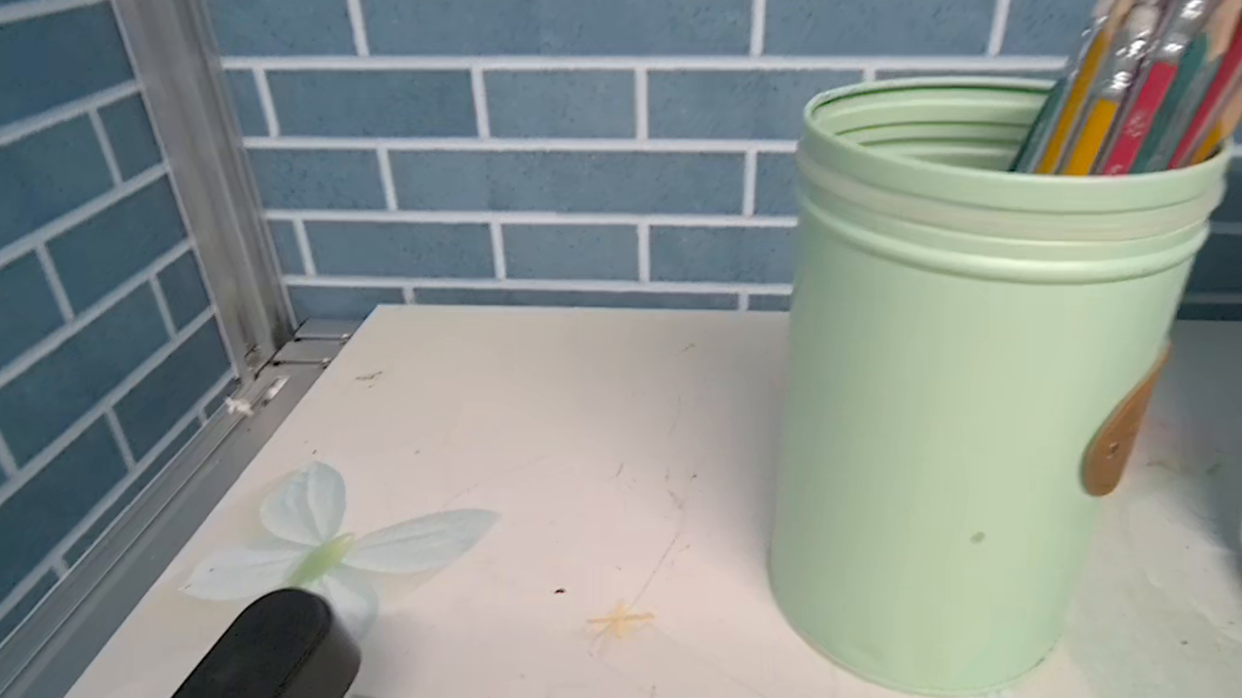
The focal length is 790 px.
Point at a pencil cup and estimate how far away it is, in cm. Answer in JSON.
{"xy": [989, 290], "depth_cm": 18.7}
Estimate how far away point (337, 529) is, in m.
0.326
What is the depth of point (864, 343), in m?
0.212
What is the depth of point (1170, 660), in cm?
26.4
